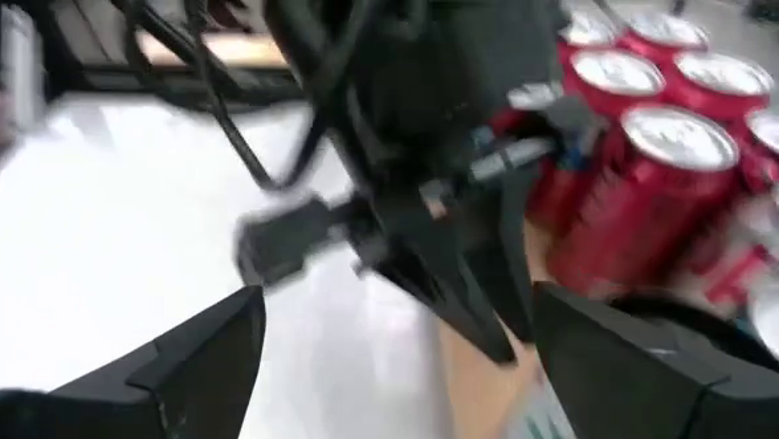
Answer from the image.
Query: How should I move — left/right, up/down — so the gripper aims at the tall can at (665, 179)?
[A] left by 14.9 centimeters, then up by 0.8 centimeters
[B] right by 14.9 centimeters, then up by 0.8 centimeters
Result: [B]
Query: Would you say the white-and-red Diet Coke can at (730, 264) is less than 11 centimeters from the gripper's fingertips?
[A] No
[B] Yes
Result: [A]
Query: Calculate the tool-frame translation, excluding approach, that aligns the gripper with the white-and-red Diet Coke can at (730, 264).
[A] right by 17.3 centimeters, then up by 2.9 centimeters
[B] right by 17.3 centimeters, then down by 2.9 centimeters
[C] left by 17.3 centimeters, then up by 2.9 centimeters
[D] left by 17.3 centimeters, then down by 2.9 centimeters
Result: [B]
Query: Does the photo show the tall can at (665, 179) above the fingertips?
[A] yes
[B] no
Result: [A]
